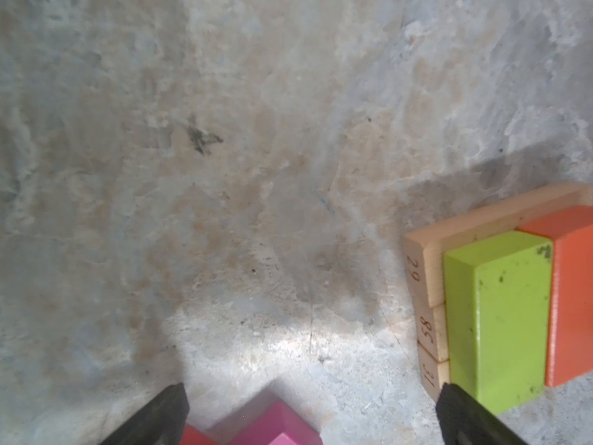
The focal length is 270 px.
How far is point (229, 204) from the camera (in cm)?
9.1
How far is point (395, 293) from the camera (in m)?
0.114
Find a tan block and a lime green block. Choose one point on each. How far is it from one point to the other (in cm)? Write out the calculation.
Tan block: pixel (485, 222), depth ≈ 9.9 cm
Lime green block: pixel (496, 270), depth ≈ 8.7 cm
Offset in the image plane ≈ 1.6 cm
Depth offset = 9.9 − 8.7 = 1.2 cm
Total distance = √(offset in the image plane² + depth offset²) = √(1.6² + 1.2²) = 2.0 cm
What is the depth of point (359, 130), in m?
0.094
